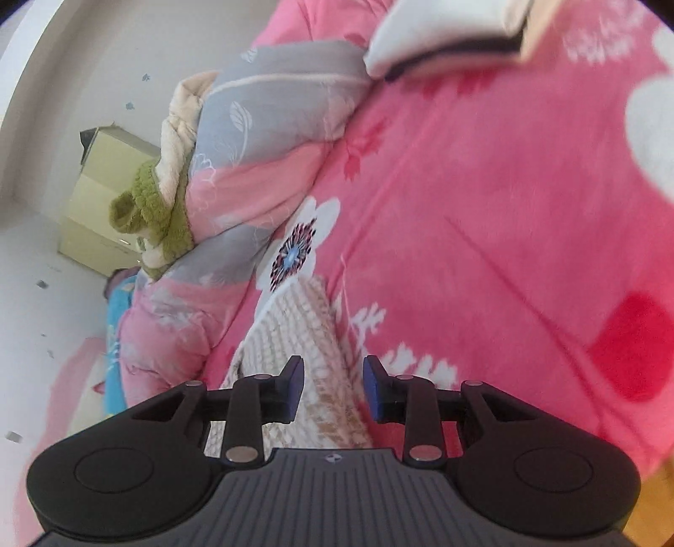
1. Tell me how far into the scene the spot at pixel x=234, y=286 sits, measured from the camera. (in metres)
0.583 metres
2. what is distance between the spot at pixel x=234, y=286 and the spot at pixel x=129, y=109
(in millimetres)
2306 millimetres
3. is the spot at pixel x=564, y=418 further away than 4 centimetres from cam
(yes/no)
yes
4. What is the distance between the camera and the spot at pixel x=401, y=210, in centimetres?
28.1 centimetres
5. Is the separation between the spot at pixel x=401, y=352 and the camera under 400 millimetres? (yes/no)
yes
